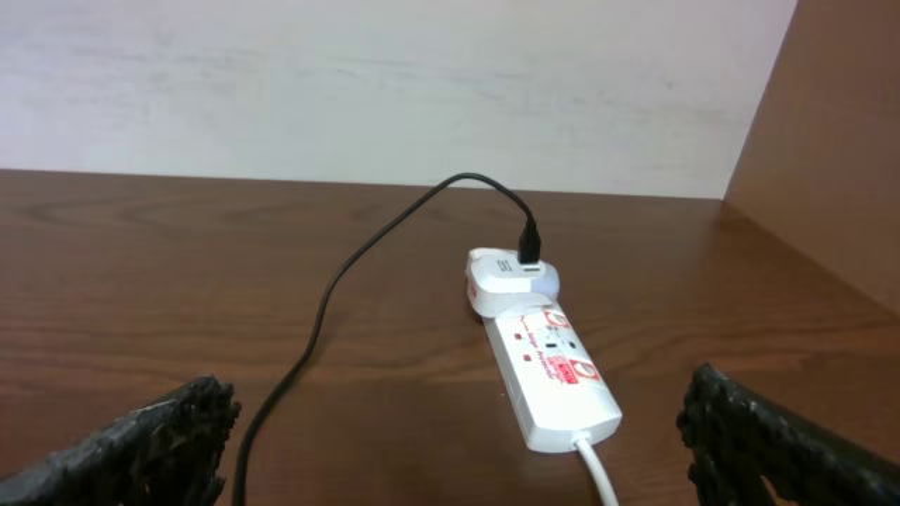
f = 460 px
Question: In this view, are the fingertips located to the right of the socket near 554,373? Yes or no?
Answer: no

Question: which way should the gripper go, right or left, to give the white adapter near 501,279 more room?
Answer: left

Question: If the robot picked up the socket near 554,373, which way would it have to carry it in the image to reach the white adapter near 501,279, down or up?
Answer: up

